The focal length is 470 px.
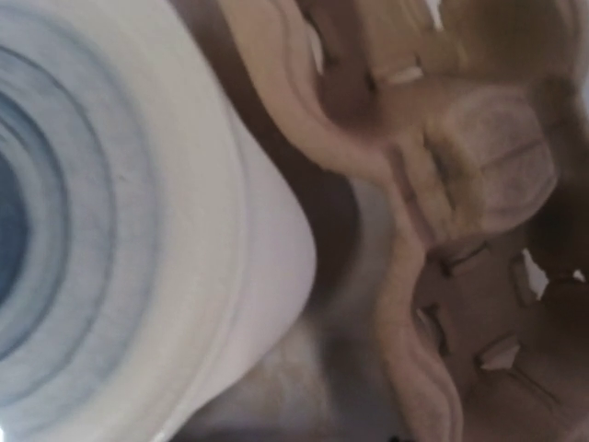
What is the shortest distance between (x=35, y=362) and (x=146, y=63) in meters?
0.09

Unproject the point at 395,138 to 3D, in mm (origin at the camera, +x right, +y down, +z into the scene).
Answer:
(26, -21, 116)

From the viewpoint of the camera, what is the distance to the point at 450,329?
160 millimetres

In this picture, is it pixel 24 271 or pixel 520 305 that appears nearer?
pixel 24 271

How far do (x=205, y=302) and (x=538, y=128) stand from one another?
0.10 metres

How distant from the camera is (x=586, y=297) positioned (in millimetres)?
149

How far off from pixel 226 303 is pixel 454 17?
0.12m

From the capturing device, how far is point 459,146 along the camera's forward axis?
11.3 centimetres

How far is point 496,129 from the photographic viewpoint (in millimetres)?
114

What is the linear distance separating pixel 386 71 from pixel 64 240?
0.11 meters

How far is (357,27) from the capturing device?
0.489 feet

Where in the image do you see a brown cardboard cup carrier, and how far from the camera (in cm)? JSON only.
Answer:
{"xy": [479, 184], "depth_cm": 11.4}

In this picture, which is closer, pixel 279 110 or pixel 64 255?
pixel 279 110

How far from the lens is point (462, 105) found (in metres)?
0.11

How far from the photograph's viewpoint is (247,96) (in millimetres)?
140

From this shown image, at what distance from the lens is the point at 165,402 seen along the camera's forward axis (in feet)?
0.40

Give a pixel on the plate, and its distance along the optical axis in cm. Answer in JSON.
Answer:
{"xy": [111, 230], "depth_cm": 12.8}

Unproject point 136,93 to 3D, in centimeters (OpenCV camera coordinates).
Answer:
(-4.3, -3.6, 12.6)

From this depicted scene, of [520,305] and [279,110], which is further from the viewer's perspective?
[520,305]
